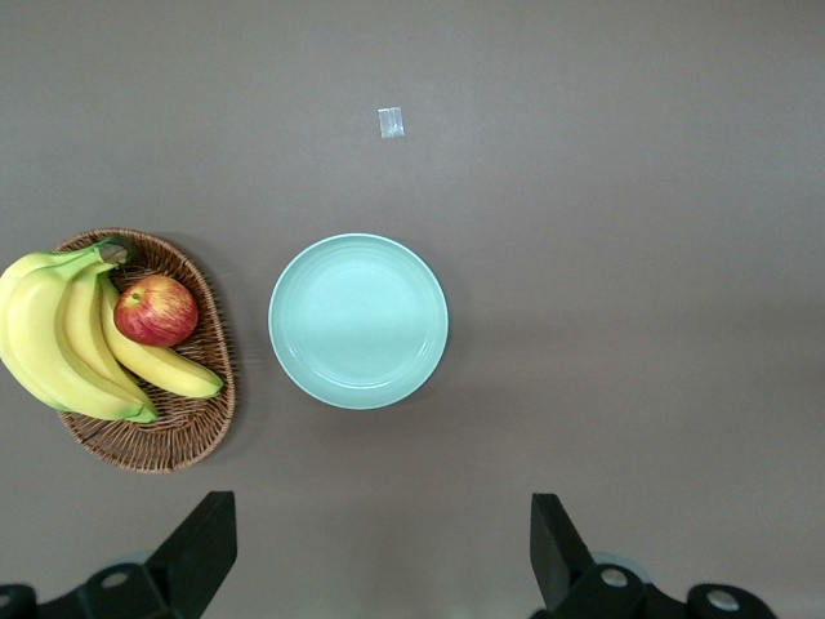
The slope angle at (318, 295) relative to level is 3 deg.
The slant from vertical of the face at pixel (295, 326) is 68 deg.
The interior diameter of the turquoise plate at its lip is 19 cm.
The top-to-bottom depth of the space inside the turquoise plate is 2 cm.
